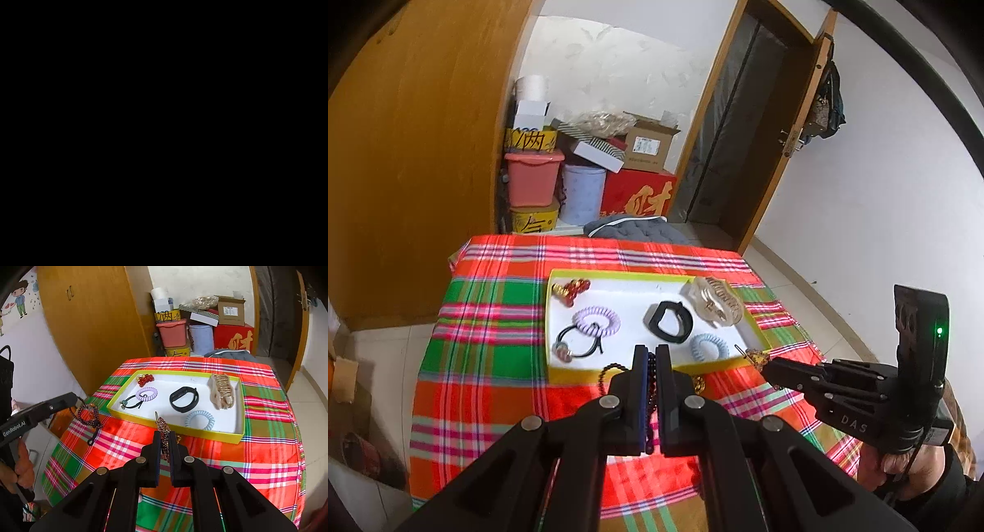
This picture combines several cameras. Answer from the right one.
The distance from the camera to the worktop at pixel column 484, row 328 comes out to 244 millimeters.
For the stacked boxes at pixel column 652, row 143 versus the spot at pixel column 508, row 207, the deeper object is the stacked boxes at pixel column 652, row 143.
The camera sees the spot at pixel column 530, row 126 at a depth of 675 millimeters.
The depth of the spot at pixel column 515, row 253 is 364 millimeters.
